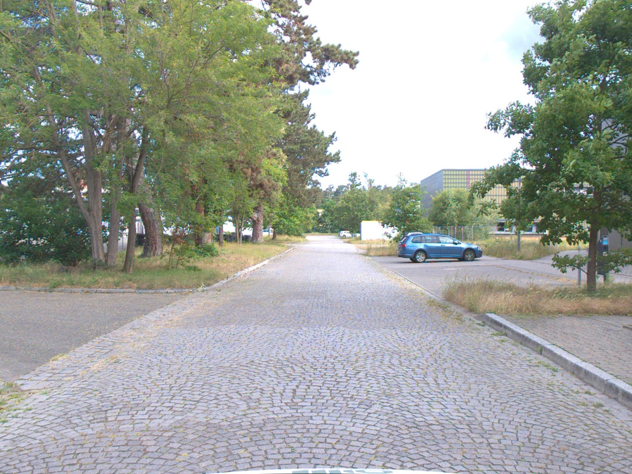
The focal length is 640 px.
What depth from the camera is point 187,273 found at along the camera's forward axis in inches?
768

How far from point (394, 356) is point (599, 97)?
25.7 feet

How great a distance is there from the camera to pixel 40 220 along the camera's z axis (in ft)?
68.5

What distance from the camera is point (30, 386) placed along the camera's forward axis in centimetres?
699

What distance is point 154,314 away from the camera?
41.6ft

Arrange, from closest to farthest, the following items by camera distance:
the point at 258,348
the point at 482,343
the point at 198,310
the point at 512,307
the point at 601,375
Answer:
the point at 601,375
the point at 258,348
the point at 482,343
the point at 512,307
the point at 198,310

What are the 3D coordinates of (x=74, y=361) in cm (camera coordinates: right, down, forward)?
(-314, 154, 824)

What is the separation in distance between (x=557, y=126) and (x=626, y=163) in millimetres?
1462

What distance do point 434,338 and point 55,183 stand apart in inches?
663

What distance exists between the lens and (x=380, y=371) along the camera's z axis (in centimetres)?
719

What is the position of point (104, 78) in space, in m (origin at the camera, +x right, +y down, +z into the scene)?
(-5.27, -3.75, 15.80)

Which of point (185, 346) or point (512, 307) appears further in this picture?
point (512, 307)

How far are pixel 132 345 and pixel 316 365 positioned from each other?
322 centimetres

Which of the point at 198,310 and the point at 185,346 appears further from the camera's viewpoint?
the point at 198,310

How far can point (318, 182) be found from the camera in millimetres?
58898

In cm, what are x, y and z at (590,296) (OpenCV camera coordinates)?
(495, 103, 1156)

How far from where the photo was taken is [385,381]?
6761 mm

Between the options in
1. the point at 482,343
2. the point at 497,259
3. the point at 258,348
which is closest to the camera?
the point at 258,348

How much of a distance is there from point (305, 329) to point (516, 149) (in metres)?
6.51

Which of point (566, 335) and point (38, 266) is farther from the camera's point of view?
point (38, 266)

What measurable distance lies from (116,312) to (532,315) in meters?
7.84

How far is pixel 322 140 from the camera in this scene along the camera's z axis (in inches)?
2162

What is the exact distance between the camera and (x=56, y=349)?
8.72 metres
